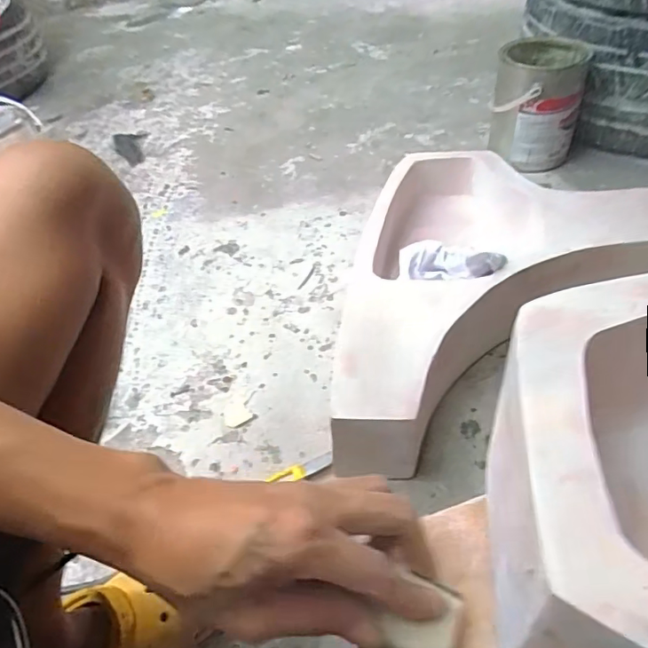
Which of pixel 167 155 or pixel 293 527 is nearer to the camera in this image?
pixel 293 527

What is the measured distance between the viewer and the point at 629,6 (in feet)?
3.182

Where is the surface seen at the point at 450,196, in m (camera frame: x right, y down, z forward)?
(0.228, -0.230, 0.945)

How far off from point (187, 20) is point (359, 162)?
1.599m

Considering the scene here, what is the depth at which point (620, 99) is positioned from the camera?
3.369ft

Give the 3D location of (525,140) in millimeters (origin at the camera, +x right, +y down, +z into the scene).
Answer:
(407, -370, 1057)

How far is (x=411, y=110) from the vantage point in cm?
136.2

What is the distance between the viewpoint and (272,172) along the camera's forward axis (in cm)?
120.6

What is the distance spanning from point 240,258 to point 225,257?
31mm

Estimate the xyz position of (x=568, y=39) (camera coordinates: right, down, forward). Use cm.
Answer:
(49.0, -57.0, 104.9)

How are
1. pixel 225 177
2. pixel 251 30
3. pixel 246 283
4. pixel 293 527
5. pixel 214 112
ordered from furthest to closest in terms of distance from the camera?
pixel 251 30 > pixel 214 112 > pixel 225 177 > pixel 246 283 > pixel 293 527

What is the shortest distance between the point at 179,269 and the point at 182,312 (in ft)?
0.395

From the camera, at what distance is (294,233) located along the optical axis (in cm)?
102.3

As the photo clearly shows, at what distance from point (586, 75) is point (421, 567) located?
99.5 cm

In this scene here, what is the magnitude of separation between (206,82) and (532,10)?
97.0cm

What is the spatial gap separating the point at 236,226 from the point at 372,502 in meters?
0.862

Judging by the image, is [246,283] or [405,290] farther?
[246,283]

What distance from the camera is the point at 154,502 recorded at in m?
0.255

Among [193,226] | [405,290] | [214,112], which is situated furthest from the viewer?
[214,112]

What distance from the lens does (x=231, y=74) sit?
168.2 cm

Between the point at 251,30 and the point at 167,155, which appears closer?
the point at 167,155

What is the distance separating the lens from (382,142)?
1.258 metres

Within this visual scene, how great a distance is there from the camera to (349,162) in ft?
3.918
